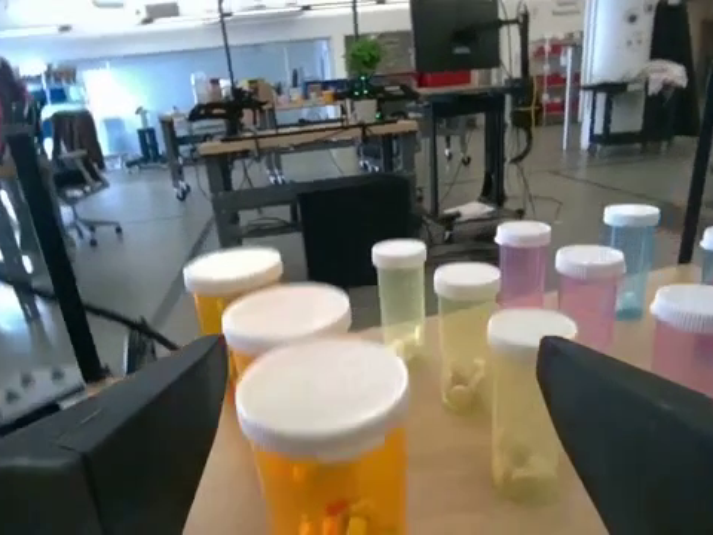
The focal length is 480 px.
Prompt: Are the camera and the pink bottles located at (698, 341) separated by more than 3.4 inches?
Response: yes

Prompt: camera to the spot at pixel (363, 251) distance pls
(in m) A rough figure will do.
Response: 2.62 metres

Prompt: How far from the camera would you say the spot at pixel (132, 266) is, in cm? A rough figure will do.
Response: 323 centimetres

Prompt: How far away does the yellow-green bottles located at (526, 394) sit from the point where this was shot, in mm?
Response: 160 millimetres

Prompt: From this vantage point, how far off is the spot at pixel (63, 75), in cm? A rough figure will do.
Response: 447 centimetres

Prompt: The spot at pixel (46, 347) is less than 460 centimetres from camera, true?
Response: yes

